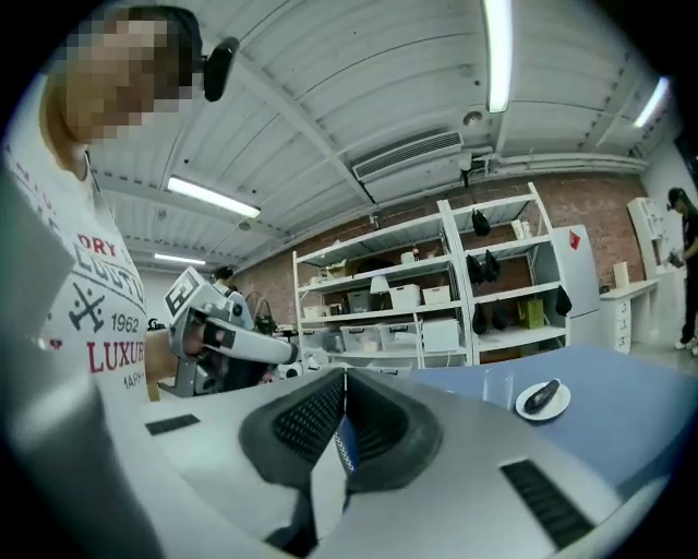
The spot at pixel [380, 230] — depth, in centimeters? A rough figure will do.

It's roughly 168 cm from the lens.

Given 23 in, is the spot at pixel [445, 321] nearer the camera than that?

No.

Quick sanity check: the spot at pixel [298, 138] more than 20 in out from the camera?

Yes.

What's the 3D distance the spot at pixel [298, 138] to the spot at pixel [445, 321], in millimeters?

Around 2297 mm, point to point.

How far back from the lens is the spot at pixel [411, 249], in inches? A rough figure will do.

Roughly 81 in from the viewpoint.

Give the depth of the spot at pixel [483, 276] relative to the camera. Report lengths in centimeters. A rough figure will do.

Roughly 114 cm from the viewpoint.

